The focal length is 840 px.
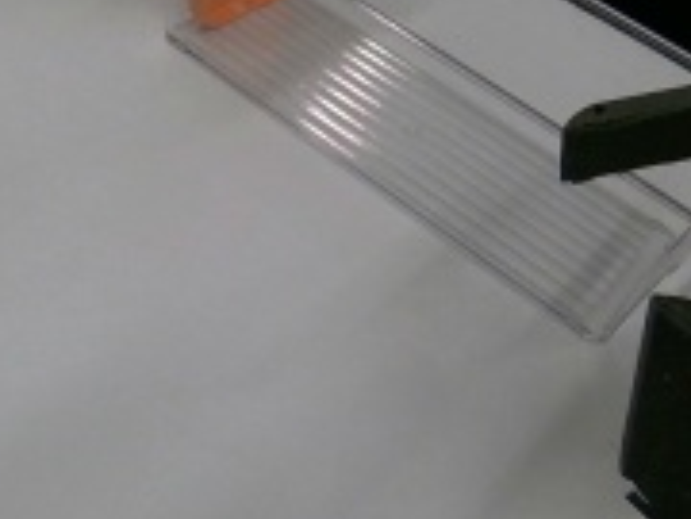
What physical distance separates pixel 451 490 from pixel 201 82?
0.223 meters

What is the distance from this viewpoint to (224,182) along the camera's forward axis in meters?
0.360

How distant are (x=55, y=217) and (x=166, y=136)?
7.1 cm

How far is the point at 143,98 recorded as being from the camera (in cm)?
38.2

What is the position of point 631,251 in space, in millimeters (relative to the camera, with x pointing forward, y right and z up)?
(397, 128, 2)

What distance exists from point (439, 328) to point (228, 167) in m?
0.115

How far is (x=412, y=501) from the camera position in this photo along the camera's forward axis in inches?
11.08

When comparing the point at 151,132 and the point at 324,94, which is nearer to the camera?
the point at 151,132

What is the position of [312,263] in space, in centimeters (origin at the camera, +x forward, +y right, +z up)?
(34.2, -1.4, -0.2)

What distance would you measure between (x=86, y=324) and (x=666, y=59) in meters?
0.305

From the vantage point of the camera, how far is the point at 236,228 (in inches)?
13.53

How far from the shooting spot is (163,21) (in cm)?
42.4

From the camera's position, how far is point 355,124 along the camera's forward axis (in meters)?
0.401

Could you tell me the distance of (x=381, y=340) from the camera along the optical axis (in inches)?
12.81

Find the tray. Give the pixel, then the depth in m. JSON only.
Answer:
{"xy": [470, 128], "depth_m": 0.423}

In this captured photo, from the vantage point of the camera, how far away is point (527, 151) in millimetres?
426

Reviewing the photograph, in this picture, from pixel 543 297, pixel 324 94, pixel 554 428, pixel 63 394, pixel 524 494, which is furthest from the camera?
pixel 324 94

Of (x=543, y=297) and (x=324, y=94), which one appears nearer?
(x=543, y=297)
